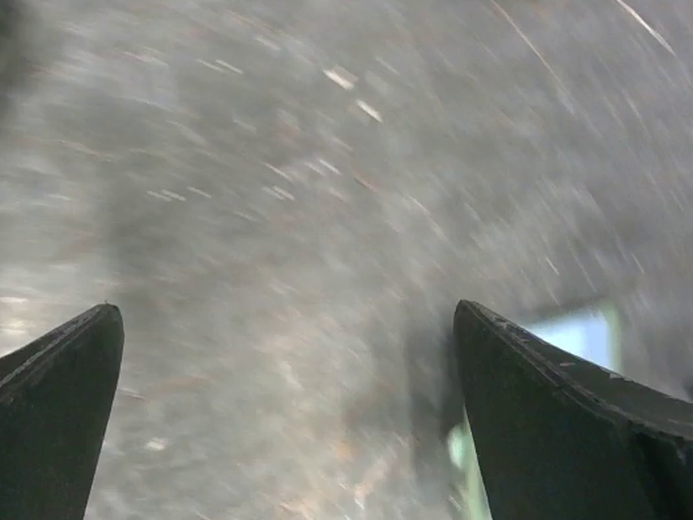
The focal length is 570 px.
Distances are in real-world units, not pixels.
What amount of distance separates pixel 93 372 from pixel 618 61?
407 mm

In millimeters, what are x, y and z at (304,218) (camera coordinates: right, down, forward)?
(-25, -24, 324)

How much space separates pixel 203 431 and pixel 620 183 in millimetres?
319

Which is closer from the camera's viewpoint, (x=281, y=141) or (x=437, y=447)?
(x=281, y=141)

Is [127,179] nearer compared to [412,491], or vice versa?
[127,179]

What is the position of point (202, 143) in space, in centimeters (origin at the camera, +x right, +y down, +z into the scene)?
(-7.8, -6.3, 30.2)

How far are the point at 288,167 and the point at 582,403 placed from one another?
0.829ft

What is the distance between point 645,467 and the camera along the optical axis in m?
0.073

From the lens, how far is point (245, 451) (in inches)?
12.33

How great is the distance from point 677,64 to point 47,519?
0.476m

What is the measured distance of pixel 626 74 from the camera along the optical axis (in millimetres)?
409

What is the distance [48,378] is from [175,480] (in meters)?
0.226

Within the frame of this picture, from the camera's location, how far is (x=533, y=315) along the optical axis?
15.04 inches

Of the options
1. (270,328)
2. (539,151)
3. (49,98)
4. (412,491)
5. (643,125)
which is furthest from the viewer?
(643,125)

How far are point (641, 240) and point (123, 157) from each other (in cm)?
34.7

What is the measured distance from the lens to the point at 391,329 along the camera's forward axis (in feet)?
1.132

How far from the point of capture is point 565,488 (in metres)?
0.093

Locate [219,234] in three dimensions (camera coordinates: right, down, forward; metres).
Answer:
(-0.069, -0.014, 0.306)

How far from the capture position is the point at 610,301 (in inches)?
15.97

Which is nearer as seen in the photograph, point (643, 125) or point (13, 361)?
point (13, 361)

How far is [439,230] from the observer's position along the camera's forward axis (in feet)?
1.169

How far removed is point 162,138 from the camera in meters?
0.294

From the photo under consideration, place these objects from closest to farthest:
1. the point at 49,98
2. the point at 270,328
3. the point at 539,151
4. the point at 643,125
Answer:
the point at 49,98, the point at 270,328, the point at 539,151, the point at 643,125
